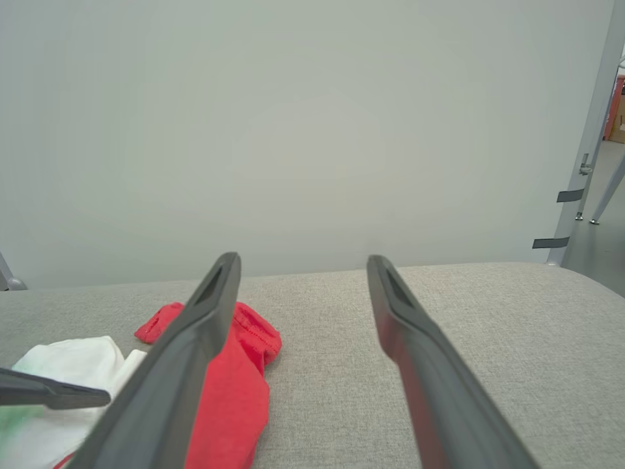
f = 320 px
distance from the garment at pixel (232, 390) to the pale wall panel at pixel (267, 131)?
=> approx. 0.44 meters
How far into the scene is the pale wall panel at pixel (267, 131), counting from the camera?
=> approx. 0.54 meters
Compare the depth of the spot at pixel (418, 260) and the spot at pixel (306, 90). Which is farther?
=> the spot at pixel (418, 260)
